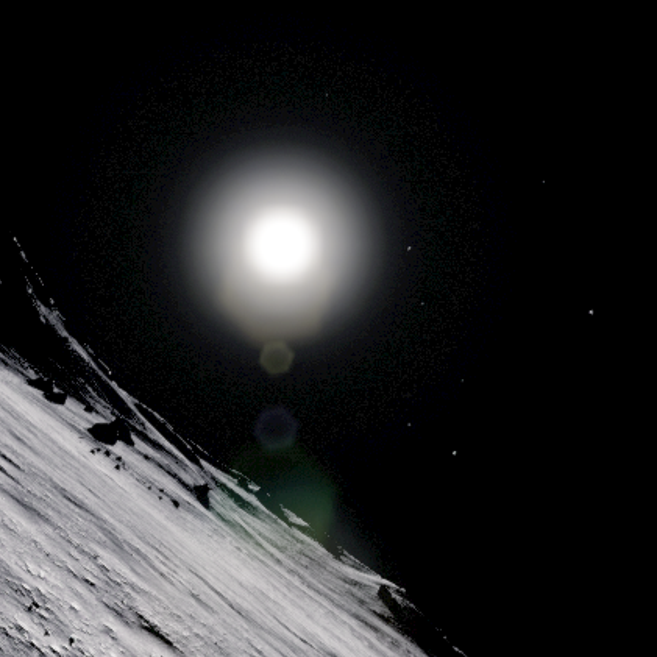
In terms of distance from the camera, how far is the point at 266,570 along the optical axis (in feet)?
87.3

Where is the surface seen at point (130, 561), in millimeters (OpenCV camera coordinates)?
(-2963, 3484, 6788)

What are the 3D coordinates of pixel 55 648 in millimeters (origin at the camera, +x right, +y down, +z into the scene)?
(-1678, 1969, 2683)

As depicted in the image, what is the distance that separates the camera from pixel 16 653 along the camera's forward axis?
231 centimetres

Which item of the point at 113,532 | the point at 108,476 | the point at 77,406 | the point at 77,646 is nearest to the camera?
the point at 77,646

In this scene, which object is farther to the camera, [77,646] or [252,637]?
[252,637]

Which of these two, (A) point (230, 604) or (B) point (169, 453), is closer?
(A) point (230, 604)

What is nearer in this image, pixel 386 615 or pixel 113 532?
pixel 113 532

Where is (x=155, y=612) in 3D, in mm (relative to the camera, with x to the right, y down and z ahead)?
(-2011, 3303, 5232)

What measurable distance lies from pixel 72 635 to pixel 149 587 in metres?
3.54

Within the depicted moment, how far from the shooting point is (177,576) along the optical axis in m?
8.61

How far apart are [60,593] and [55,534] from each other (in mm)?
1784

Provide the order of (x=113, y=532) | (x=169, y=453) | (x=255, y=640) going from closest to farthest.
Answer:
(x=113, y=532) < (x=255, y=640) < (x=169, y=453)

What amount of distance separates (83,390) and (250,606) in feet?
153

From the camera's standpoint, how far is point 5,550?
352cm

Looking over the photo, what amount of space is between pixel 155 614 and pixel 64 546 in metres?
1.29

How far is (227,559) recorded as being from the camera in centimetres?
1906

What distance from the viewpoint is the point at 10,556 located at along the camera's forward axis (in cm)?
348

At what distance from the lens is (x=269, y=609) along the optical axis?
14636 millimetres

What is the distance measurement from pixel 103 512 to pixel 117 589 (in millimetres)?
4679

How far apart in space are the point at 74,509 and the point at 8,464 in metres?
1.23

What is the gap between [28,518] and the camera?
4.84m

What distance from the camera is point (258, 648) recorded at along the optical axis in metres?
8.05
